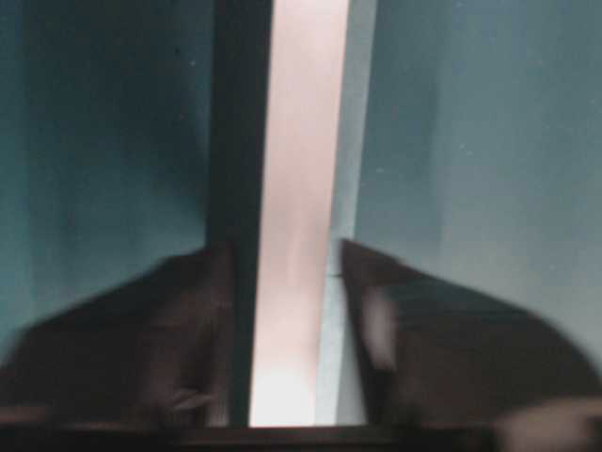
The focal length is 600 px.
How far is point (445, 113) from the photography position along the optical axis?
18.0cm

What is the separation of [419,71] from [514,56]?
0.029 m

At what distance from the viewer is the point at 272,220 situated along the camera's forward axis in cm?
13.1

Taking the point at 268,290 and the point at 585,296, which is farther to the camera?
the point at 585,296

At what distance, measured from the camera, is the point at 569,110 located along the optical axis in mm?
182

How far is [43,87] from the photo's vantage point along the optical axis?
0.568ft

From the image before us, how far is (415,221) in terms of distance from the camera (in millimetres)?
185

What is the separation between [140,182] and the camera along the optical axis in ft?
0.591

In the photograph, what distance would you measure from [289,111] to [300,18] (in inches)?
0.74

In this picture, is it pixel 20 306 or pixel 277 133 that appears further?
pixel 20 306

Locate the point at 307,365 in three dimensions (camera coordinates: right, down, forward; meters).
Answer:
(0.004, 0.034, 0.140)

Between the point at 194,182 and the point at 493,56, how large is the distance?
3.81 inches

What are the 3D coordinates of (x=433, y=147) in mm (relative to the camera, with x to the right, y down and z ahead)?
(43, -23, 182)

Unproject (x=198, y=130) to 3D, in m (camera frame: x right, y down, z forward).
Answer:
(-0.027, -0.027, 0.178)

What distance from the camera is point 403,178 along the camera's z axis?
0.598 feet

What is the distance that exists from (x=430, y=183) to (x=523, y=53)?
47 mm

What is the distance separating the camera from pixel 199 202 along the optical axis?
183 mm

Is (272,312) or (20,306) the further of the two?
(20,306)

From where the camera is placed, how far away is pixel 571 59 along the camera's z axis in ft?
0.588

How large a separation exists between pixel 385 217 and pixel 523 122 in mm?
51
